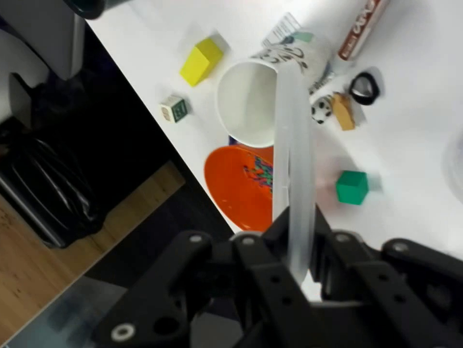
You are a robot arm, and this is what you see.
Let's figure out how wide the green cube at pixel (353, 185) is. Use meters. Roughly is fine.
0.04 m

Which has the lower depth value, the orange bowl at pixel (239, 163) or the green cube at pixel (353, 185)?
The green cube

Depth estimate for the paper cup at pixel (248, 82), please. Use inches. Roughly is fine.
13 in

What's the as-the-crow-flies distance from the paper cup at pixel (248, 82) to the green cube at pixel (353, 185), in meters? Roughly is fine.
0.18 m

